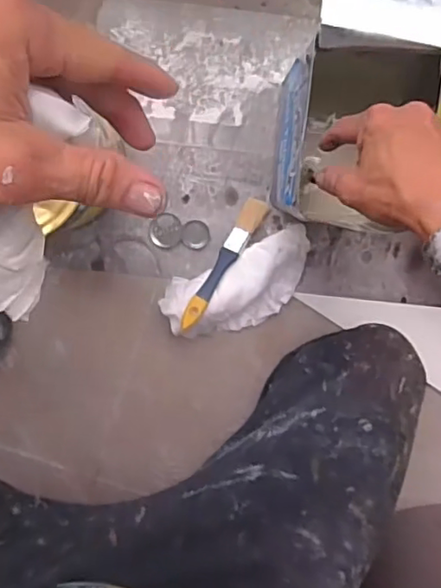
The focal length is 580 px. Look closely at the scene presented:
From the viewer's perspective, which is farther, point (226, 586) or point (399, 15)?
point (226, 586)

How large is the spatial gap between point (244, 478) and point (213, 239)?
0.951 ft

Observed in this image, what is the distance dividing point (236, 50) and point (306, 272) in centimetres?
28.1

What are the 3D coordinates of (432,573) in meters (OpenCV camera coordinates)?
(0.233, 0.305, 0.686)

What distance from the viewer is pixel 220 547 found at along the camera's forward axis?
0.49 m

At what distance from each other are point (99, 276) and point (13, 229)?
19.17 inches

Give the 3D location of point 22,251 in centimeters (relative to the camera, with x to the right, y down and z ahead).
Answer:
(-8.4, -1.9, 23.9)

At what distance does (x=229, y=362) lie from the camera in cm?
71.8

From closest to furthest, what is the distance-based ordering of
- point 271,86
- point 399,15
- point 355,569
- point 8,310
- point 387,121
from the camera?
point 8,310, point 387,121, point 399,15, point 355,569, point 271,86

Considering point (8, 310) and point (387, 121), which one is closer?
point (8, 310)

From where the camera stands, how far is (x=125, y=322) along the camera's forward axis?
0.73 m

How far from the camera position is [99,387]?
2.433 feet

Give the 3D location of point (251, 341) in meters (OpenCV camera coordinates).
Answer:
(0.036, 0.054, 0.720)

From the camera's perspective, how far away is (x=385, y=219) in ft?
1.25

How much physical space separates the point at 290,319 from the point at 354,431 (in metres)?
0.19

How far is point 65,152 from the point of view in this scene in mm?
203

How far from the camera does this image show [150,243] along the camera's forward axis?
27.48 inches

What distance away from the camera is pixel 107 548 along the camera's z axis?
46.3 centimetres

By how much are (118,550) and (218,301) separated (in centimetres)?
28.6

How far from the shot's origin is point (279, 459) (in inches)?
21.06

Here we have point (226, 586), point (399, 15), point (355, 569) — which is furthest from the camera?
point (355, 569)

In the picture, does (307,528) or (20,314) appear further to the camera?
(307,528)

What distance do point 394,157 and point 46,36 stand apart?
25.0cm
